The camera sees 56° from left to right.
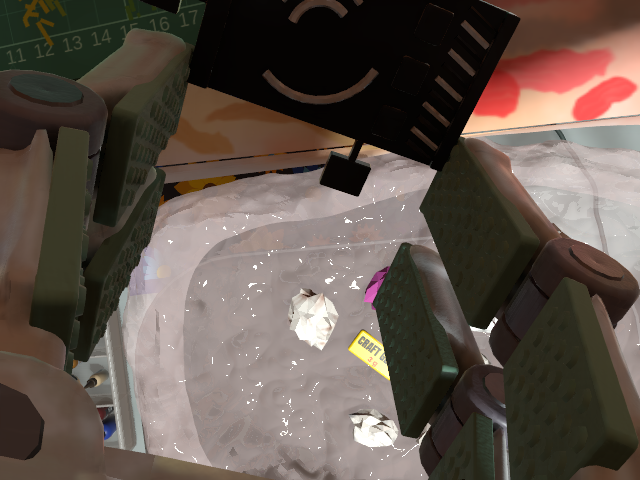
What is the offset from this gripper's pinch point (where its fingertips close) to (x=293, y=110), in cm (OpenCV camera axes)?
(0.0, -2.4, 0.1)

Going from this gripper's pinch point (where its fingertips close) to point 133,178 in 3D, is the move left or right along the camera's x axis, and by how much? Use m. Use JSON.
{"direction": "left", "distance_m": 0.024}

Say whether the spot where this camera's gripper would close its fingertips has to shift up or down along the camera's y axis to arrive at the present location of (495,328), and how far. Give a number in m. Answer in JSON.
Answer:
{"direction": "down", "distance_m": 0.020}

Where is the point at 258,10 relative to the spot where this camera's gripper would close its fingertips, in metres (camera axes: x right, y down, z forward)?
(-0.007, -0.042, -0.010)

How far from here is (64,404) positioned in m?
0.040

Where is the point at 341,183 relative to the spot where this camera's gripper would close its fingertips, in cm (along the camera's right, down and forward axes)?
(1.1, -0.9, 1.1)

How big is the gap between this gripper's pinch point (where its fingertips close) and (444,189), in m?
0.034

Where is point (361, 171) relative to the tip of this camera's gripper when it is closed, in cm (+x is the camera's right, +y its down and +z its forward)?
(1.5, -1.2, 0.9)

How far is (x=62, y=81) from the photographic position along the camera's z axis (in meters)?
0.083

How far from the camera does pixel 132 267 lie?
12.7cm

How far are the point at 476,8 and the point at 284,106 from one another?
4.4cm

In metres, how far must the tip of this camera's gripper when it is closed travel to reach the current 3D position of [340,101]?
0.028

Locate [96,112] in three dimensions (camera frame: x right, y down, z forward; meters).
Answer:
(-0.030, -0.017, 0.080)

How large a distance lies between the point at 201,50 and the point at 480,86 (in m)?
0.059

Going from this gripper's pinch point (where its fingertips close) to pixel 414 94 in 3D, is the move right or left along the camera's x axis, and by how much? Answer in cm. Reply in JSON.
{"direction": "right", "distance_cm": 2.6}

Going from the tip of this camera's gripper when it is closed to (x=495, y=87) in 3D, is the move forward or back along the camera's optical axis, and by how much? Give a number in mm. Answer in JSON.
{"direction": "forward", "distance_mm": 59}

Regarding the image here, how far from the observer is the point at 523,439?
0.080m

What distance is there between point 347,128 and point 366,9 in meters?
0.025

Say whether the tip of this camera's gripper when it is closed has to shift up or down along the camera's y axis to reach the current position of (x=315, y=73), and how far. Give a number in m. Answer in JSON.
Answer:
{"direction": "up", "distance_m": 0.031}

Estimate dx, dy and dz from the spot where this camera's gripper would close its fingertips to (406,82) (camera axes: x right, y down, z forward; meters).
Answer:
(0.024, -0.029, -0.003)
